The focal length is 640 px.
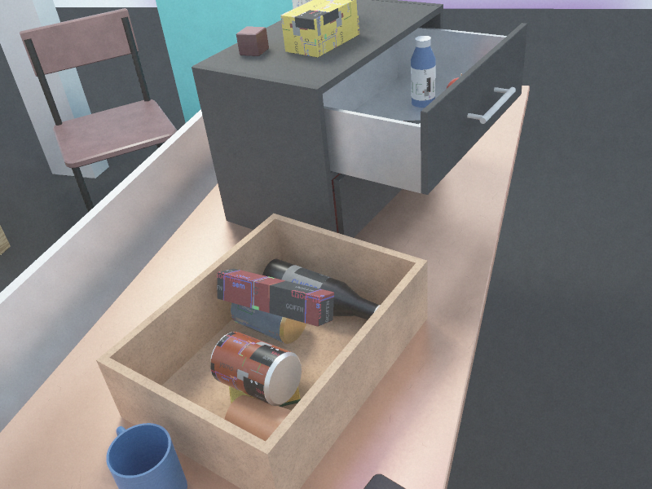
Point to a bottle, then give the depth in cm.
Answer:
[422, 72], 124.6 cm

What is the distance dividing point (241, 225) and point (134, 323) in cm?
32.0

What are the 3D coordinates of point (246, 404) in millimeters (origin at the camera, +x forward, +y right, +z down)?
(852, -106, 213)

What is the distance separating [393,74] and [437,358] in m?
0.69

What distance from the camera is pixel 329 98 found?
1.22 m

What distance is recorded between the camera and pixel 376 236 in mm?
1249

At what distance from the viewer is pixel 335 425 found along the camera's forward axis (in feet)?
2.82

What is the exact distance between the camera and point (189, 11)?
2.46 metres

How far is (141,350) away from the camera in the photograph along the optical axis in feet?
3.04

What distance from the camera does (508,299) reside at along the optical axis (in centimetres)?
223.6

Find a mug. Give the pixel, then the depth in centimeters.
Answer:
(143, 456), 84.5 centimeters

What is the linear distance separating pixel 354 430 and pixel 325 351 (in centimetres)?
15.7

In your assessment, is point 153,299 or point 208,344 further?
point 153,299

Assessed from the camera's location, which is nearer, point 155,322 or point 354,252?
point 155,322

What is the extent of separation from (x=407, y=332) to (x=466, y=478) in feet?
2.92

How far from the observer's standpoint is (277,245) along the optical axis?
1.15m

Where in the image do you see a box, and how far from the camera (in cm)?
[319, 26], 110.6 cm

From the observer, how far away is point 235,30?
2.45 meters

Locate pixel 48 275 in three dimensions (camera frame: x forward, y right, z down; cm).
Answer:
(109.0, -47.3, 5.2)

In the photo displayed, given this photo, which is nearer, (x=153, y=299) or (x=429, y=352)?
(x=429, y=352)
